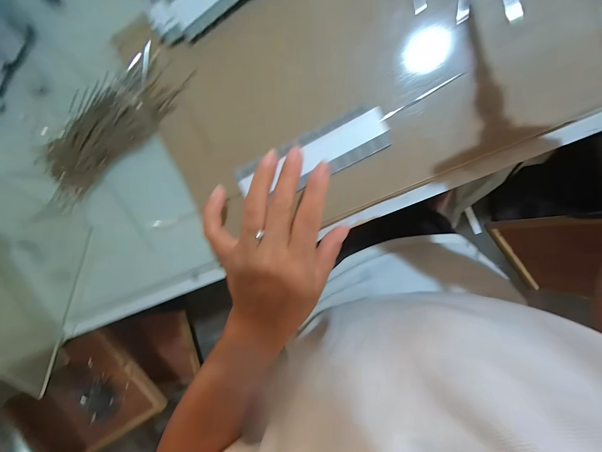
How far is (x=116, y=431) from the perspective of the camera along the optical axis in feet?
2.534

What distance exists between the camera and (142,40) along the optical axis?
21.2 centimetres

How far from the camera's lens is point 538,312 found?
0.632 feet

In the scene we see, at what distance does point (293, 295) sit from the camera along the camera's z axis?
0.637 ft

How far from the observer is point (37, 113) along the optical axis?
23.5 centimetres

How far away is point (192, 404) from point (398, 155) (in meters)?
0.288

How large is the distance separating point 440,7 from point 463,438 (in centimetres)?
28.2

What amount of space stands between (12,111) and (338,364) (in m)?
0.378

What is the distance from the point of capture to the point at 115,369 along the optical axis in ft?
2.331

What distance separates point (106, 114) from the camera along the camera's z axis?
8.65 inches

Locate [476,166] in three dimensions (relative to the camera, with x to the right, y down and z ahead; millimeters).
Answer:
(140, -47, 203)

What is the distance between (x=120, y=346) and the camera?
2.334ft

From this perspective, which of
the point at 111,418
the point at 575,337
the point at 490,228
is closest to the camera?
the point at 575,337

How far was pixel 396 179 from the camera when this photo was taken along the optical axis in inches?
8.46

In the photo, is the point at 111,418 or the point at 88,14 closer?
the point at 88,14

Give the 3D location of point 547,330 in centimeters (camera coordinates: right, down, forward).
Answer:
(16.6, 7.0, 17.1)

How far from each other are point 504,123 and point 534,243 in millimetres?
898

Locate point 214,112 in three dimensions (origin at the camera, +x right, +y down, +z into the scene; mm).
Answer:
(-75, -98, 220)

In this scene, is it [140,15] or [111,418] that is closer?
[140,15]

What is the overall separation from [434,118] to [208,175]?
0.190 m

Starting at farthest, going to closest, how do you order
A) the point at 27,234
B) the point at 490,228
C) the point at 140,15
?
the point at 490,228, the point at 27,234, the point at 140,15

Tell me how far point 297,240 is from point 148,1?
0.739 feet

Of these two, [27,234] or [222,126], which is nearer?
[222,126]
